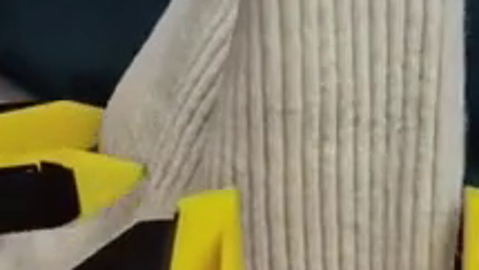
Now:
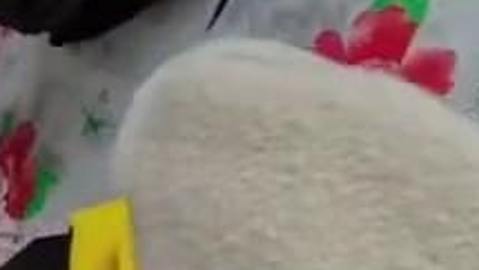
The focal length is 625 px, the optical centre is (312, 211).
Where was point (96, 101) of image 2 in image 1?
out of view
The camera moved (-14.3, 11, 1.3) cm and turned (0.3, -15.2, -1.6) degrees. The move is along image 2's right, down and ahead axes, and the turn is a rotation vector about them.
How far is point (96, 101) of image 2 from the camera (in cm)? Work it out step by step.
Match in image 1: out of view, so can't triangulate
Depth by eye ≈ 55.7 cm
